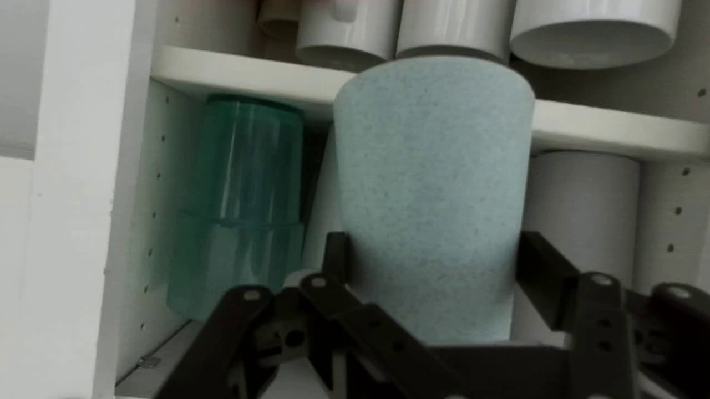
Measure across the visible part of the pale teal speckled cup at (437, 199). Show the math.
Actual span ≈ 6.9 cm
Opposite edges: (340, 191), (522, 207)
Span in pixels = √((522 - 340)² + (207 - 191)²) = 183 px
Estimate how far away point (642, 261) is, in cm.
27.5
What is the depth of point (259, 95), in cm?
24.2
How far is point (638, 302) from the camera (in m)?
0.118
